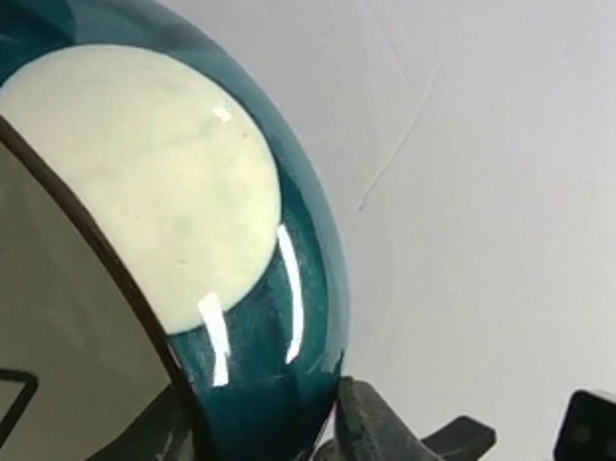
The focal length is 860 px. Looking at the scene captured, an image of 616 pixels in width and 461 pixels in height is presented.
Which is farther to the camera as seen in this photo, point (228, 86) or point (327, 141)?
point (327, 141)

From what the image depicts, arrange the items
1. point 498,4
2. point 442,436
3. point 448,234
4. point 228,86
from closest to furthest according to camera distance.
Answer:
point 228,86
point 442,436
point 498,4
point 448,234

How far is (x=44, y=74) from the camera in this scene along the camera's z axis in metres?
0.117

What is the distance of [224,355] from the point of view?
0.120 meters

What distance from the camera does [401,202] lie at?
0.663m

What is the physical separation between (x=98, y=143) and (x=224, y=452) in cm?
4.7

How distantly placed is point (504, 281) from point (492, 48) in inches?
7.30

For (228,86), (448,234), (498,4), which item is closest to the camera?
(228,86)

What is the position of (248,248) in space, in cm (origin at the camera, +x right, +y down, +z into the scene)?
(-0.9, 0.3, 12.4)

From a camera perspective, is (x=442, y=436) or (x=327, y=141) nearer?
(x=442, y=436)

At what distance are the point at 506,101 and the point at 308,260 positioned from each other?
530 mm

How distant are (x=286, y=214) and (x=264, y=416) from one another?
3.1 centimetres

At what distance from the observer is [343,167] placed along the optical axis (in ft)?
2.137

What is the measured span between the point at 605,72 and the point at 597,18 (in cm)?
3.9

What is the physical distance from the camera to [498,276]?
68.6 centimetres

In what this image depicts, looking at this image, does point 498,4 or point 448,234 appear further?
point 448,234

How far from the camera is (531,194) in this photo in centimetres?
66.2

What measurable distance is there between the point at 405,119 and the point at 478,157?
0.207 ft

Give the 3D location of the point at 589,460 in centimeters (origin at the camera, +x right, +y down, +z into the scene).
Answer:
(13.6, 11.1, 41.1)

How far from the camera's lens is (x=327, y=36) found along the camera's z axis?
61.5 centimetres

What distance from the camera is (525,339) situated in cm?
70.8

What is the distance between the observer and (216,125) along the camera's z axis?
127 millimetres

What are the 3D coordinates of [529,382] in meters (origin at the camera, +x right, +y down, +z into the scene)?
(0.188, 0.130, 0.725)
